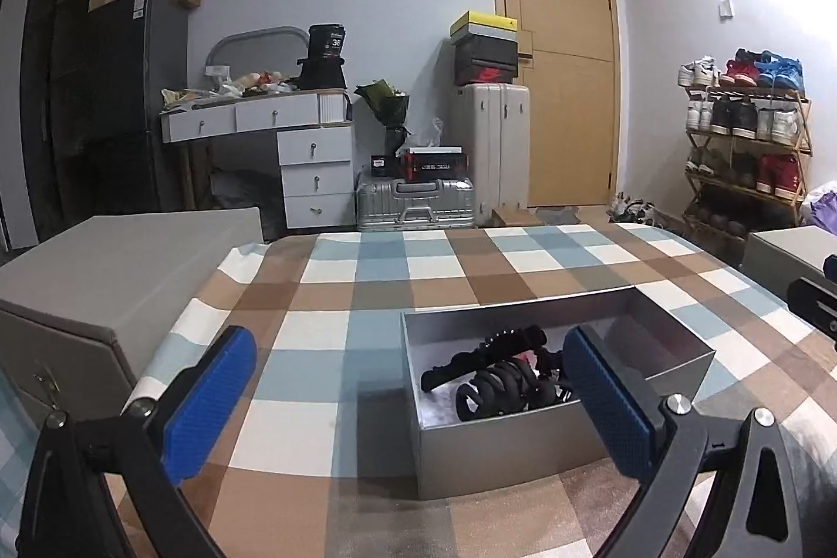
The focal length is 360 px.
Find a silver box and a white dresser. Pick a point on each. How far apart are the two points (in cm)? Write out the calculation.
Silver box: at (387, 205), depth: about 142.3 cm
White dresser: at (315, 133), depth: about 153.8 cm
Gap across the image: about 46.8 cm
Depth gap = 153.8 - 142.3 = 11.5 cm
Distance = sqrt(gap across the image^2 + depth gap^2) = sqrt(46.8^2 + 11.5^2) = 48.2 cm
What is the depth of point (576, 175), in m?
2.229
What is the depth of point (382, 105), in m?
1.750
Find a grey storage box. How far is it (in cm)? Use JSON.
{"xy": [113, 300], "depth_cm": 24.9}
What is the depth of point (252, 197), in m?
1.750
